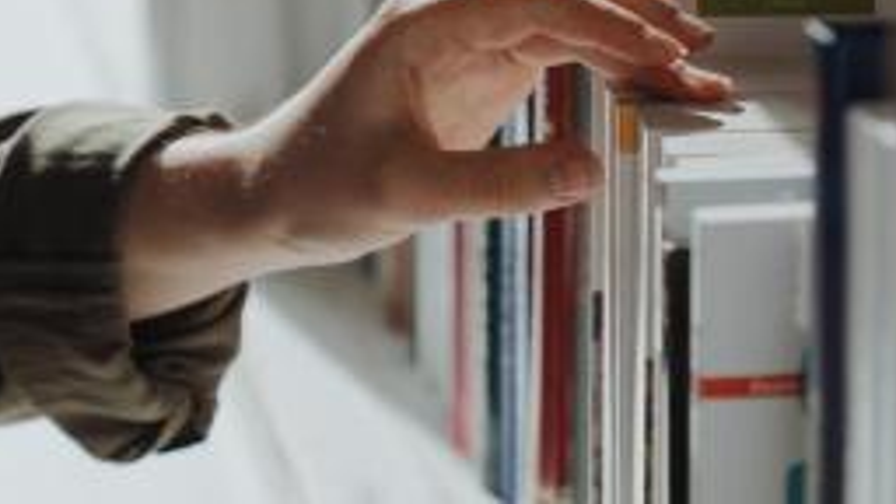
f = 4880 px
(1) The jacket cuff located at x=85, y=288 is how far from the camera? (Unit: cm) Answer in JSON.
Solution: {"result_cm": 164.4}
